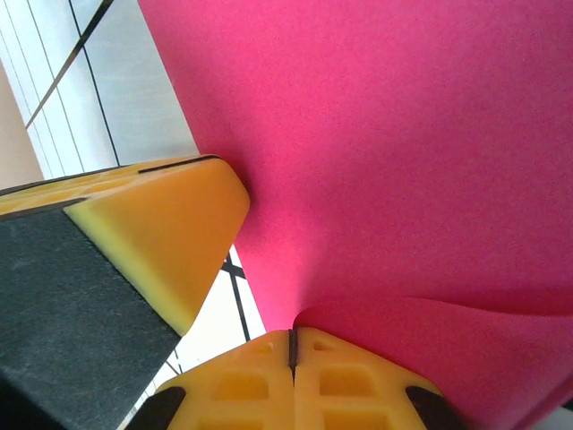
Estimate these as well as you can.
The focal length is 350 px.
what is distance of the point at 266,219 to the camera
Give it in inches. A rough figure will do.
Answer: About 4 in.
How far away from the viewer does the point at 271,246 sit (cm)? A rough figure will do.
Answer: Estimated at 10 cm.
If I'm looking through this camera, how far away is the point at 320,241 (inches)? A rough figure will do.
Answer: Estimated at 3 in.
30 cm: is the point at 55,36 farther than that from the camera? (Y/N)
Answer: N
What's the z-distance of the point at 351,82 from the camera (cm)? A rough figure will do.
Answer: Maybe 6 cm.
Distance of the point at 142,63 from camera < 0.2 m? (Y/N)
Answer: Y
